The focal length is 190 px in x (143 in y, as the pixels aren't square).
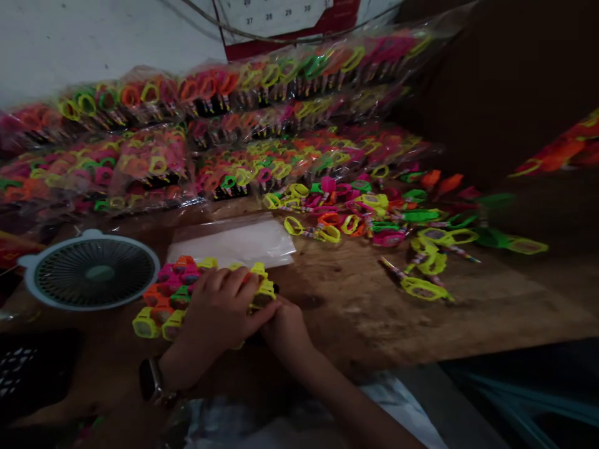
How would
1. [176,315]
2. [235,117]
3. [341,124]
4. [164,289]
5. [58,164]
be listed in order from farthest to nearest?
[341,124], [235,117], [58,164], [164,289], [176,315]

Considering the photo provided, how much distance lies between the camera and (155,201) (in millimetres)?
449

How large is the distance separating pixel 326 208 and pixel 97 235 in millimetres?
475

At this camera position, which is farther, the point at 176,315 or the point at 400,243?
the point at 400,243

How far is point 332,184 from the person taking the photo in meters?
0.52

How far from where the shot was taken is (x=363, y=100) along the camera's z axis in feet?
1.90

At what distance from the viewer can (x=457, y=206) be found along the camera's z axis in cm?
52.1

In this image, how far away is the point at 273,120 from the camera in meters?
0.55

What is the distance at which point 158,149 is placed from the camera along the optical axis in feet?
1.17

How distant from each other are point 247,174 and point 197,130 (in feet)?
0.79

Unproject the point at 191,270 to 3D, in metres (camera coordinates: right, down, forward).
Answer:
(-0.171, 0.097, 0.283)

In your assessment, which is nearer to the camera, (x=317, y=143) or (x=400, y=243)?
(x=400, y=243)

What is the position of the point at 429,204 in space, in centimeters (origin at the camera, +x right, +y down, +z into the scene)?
(30.2, -6.3, 54.3)

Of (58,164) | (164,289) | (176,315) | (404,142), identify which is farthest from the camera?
(404,142)

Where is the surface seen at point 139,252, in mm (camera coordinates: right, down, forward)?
(-308, 75, 321)

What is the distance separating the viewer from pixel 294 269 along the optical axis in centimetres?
40.2

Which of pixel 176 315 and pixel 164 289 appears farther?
pixel 164 289

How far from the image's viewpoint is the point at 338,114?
0.62 m

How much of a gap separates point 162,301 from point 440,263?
0.48 metres

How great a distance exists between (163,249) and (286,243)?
0.31 m

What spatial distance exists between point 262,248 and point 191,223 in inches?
8.58

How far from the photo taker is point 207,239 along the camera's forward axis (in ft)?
1.44

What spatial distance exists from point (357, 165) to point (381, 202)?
0.18m
